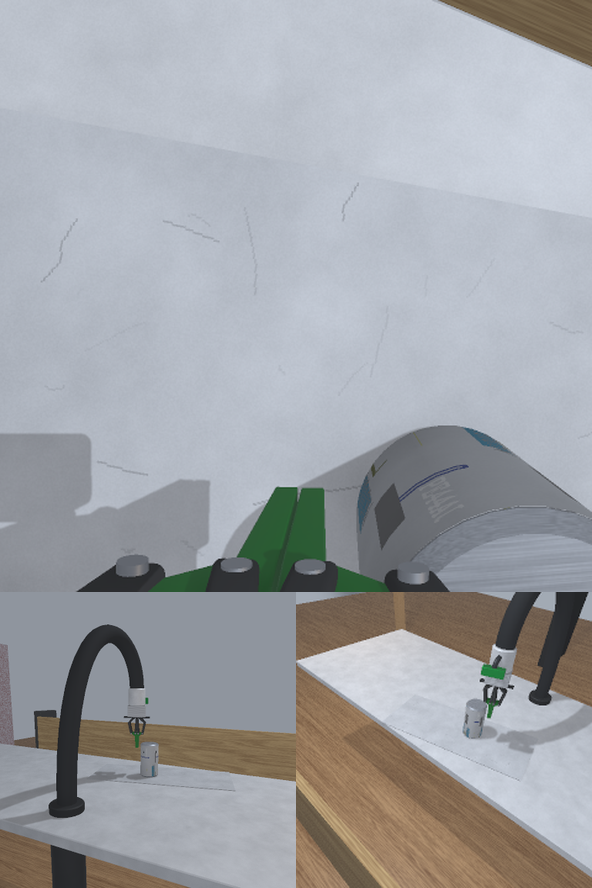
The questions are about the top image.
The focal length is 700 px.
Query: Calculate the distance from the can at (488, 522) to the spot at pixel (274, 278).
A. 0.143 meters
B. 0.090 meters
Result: A.
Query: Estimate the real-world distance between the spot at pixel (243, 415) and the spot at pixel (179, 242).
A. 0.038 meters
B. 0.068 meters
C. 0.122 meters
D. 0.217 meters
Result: B.
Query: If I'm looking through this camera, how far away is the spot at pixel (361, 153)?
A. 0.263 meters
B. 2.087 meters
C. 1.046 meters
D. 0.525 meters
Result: A.
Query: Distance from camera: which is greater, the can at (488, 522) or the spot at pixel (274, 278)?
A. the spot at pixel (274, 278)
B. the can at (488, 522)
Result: A.
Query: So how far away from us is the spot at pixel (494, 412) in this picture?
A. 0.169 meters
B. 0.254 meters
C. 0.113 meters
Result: B.
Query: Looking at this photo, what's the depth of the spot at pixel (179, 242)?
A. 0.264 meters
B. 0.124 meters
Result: A.
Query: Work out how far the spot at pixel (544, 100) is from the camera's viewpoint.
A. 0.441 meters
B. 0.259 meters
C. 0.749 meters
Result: B.
